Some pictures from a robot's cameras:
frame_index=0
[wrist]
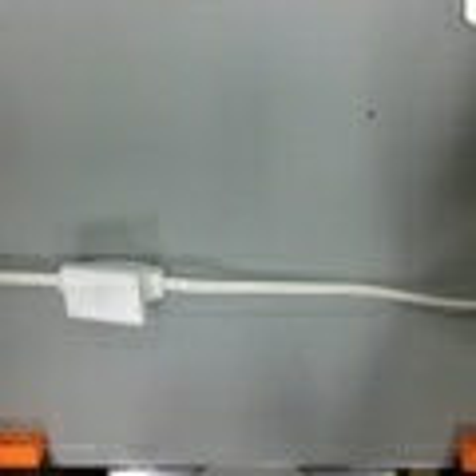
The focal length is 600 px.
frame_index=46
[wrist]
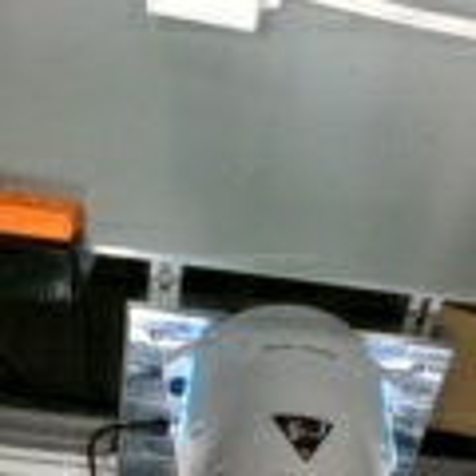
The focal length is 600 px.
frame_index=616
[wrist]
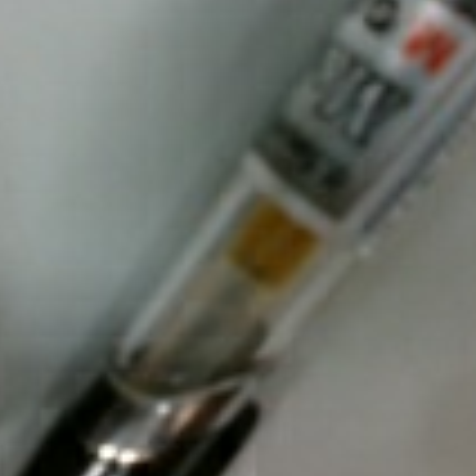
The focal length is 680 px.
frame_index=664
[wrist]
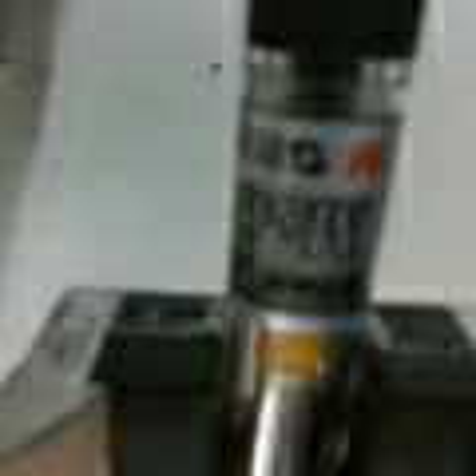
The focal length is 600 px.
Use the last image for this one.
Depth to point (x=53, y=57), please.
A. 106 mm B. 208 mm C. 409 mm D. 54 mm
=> B. 208 mm
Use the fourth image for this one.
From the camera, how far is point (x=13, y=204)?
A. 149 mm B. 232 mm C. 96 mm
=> B. 232 mm
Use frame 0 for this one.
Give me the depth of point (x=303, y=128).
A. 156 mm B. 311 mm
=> B. 311 mm
